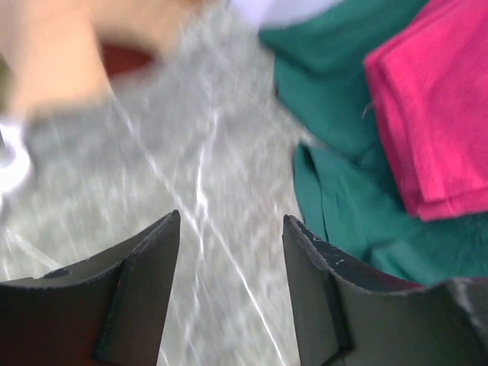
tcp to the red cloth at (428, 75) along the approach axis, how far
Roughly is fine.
Estimated 26 centimetres.

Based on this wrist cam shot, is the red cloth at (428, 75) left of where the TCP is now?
nope

